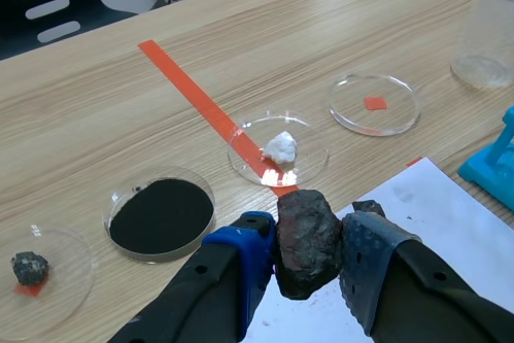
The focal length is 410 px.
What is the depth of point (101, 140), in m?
0.374
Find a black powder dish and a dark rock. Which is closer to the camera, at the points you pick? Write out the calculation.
Black powder dish: at (159, 219), depth ≈ 31.8 cm
Dark rock: at (307, 227), depth ≈ 14.0 cm
Compare the depths: 14.0 < 31.8
Closer: dark rock
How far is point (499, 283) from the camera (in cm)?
29.3
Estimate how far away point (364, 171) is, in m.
0.356
